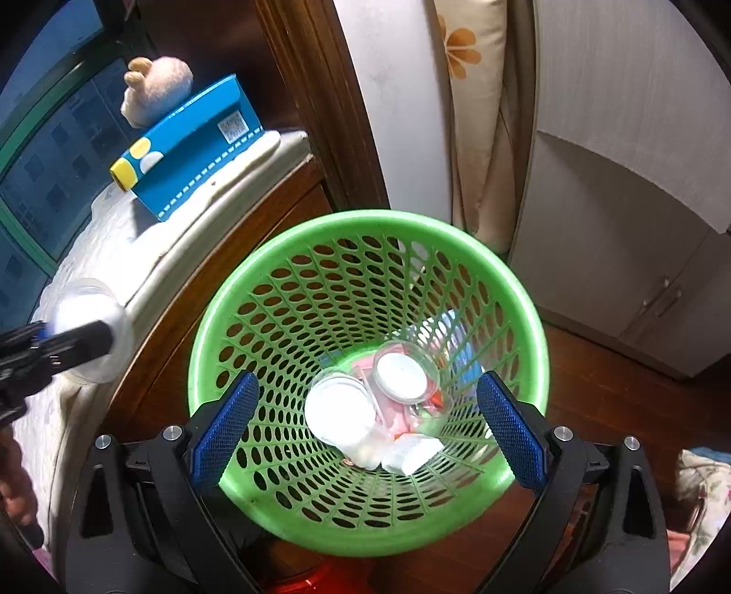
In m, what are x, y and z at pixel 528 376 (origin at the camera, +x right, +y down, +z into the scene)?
(0.110, 0.056, 0.165)

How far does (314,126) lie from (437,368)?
349mm

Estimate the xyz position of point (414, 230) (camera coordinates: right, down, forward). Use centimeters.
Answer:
(4.0, -5.6, 23.7)

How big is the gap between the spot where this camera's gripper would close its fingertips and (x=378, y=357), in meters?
0.268

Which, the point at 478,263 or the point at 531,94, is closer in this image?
the point at 478,263

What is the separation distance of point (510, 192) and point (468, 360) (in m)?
0.554

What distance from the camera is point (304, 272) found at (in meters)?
0.278

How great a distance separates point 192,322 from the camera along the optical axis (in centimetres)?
24.8

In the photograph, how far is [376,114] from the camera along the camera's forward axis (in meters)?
0.348

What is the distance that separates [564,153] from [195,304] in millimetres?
511

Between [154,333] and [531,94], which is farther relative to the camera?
[531,94]

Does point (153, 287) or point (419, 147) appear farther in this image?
point (419, 147)

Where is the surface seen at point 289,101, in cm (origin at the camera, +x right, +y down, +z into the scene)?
(-8.2, -20.4, 23.7)

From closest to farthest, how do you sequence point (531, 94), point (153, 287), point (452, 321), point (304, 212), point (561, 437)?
point (561, 437)
point (153, 287)
point (452, 321)
point (304, 212)
point (531, 94)

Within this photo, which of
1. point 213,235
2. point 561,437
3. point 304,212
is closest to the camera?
point 561,437

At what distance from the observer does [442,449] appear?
27.2cm

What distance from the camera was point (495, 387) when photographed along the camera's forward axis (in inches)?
3.75

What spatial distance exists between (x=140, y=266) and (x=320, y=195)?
22.7 cm

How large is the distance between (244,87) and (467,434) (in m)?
0.440

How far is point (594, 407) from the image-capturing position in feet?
1.634

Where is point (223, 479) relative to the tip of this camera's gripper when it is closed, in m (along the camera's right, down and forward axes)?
(-0.100, 0.090, 0.014)

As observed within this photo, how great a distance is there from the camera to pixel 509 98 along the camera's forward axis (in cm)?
41.6

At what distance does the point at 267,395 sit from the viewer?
11.20 inches

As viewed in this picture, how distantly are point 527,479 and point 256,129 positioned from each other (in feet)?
1.158

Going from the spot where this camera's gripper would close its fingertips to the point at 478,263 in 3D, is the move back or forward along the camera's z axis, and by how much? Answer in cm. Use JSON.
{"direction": "forward", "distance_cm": 8.4}

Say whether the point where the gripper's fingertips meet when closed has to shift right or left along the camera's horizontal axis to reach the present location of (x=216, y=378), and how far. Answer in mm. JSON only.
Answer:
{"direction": "left", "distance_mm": 128}

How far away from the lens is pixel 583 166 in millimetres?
289
